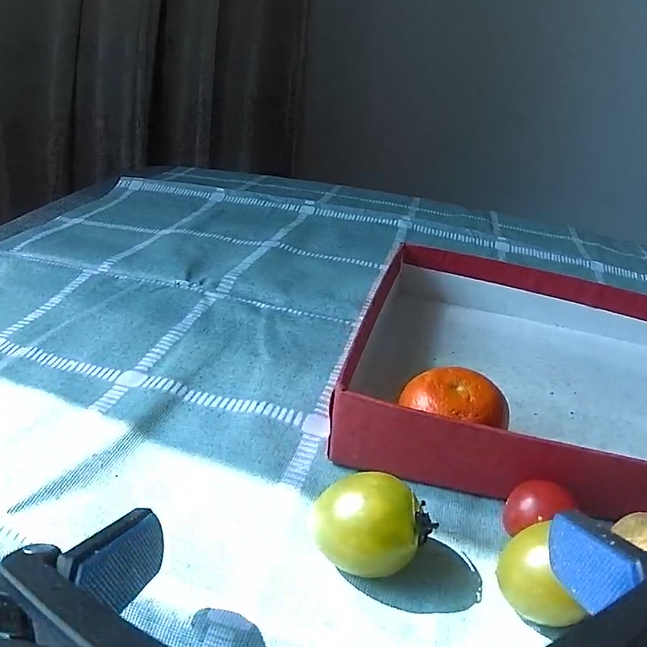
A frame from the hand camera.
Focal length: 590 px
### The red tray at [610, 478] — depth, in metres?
Roughly 0.202 metres from the viewpoint.

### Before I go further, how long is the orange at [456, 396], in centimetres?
My estimate is 4.1 centimetres.

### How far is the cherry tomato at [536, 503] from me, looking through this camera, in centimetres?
The camera is 19.4 centimetres from the cherry tomato at [536, 503].

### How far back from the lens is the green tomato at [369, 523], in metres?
Estimated at 0.169 metres.

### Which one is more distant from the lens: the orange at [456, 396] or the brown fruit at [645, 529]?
The orange, I'd say.

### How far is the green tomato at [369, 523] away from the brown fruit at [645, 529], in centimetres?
Just about 9.6 centimetres.

